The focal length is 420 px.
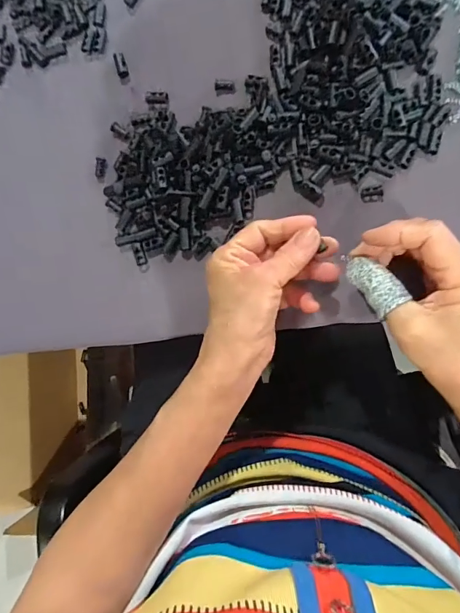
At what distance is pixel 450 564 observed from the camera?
0.922 feet

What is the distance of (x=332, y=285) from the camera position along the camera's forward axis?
1.062 ft

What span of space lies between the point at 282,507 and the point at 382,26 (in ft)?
1.200

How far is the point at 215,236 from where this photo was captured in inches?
13.23

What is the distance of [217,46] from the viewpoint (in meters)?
0.357

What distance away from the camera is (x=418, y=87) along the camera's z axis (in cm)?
32.7

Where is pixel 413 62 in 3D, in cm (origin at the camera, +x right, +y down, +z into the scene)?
(14.3, -19.0, 32.9)

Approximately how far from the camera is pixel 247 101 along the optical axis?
1.118 ft

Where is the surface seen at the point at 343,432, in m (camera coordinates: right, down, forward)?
(0.109, 0.121, 0.398)

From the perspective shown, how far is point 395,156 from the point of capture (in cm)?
32.4

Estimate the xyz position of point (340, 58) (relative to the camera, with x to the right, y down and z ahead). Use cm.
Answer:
(8.5, -19.0, 32.2)

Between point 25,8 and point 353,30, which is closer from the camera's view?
point 353,30

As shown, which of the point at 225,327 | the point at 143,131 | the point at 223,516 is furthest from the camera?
the point at 143,131

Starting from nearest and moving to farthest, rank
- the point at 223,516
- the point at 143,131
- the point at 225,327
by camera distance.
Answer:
the point at 225,327
the point at 223,516
the point at 143,131

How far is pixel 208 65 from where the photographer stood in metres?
0.357

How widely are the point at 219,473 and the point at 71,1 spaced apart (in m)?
0.425

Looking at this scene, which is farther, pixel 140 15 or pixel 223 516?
pixel 140 15

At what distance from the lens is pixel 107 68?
14.35 inches

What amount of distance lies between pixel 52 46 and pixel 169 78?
110 millimetres

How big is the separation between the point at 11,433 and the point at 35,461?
0.216 feet

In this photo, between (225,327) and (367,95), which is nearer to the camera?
(225,327)

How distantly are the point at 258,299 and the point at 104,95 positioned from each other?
0.242 meters

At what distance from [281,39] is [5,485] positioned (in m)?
0.784
